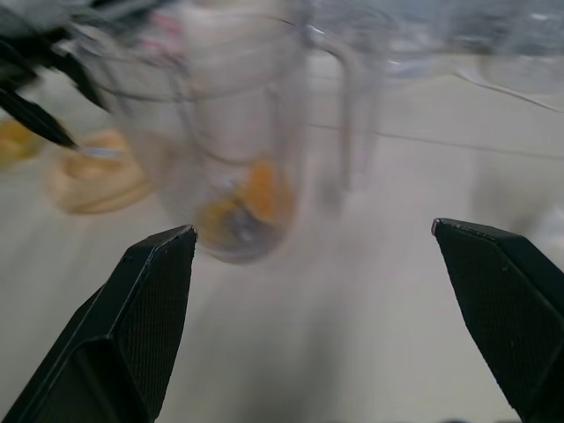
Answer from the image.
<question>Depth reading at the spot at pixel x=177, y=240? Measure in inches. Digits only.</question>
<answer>3.4</answer>
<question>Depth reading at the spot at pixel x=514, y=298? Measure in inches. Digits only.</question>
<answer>2.7</answer>
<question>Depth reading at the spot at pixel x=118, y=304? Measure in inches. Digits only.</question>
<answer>2.4</answer>
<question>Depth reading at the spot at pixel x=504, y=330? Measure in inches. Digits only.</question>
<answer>2.8</answer>
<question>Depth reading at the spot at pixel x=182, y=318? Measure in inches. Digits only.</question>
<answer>3.4</answer>
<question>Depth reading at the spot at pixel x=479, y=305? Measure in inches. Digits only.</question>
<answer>3.1</answer>
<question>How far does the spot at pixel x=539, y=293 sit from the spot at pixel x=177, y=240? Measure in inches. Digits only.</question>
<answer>3.0</answer>
